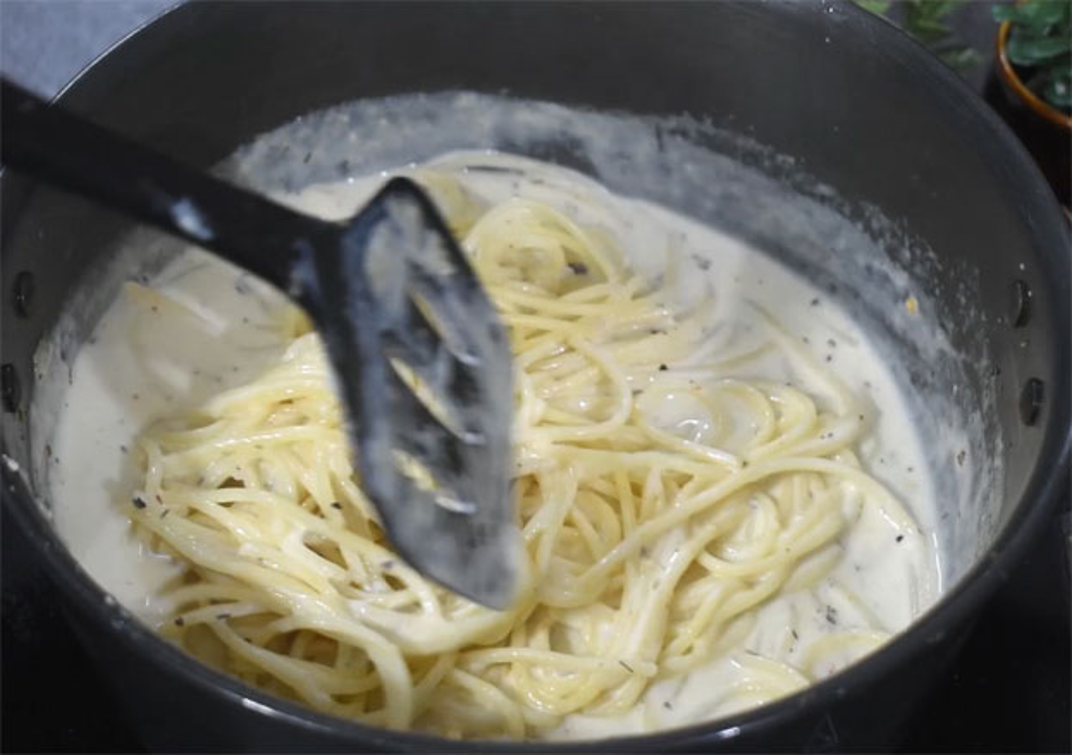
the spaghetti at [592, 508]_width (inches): 6.8
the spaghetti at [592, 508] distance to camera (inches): 20.8
